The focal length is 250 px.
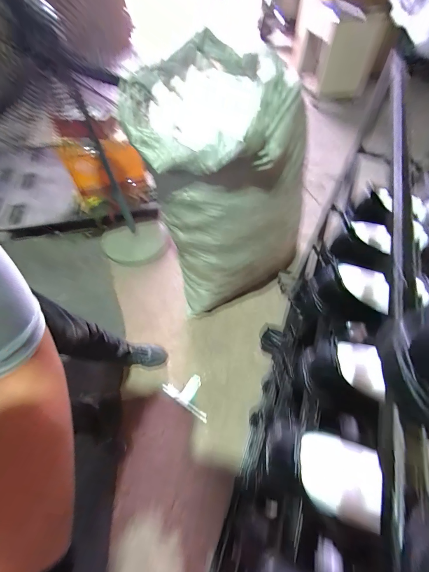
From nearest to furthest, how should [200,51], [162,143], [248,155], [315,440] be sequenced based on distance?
[315,440] → [248,155] → [162,143] → [200,51]

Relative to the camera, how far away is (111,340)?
1075mm

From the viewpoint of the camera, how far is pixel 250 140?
2.530 ft

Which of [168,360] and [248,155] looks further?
[168,360]

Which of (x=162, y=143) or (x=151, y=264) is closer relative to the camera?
(x=162, y=143)

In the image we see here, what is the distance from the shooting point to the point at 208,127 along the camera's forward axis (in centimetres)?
137.2

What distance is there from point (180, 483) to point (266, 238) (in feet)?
3.608

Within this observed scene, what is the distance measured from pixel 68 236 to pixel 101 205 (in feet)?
1.010

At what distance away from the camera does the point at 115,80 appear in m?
0.915

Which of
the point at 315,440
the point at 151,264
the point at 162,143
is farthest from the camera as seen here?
the point at 151,264

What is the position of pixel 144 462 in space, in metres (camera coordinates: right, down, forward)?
(-0.306, 0.772, 1.102)

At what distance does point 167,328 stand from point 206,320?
222mm

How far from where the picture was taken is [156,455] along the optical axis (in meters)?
1.119

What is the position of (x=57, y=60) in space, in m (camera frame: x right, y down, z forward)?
(-0.508, -0.729, 0.814)

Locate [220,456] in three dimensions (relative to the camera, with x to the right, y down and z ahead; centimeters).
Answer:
(2.4, 75.2, 110.9)

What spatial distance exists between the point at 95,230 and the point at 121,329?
31.75 inches

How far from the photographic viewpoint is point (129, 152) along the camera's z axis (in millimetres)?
1790

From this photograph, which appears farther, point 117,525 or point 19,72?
point 117,525

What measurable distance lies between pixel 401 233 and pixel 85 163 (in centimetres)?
187.7

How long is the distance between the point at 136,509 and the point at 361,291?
120.2 cm

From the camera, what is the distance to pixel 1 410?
226 mm

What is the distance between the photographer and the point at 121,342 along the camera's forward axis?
115.6cm

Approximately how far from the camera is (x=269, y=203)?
3.119ft
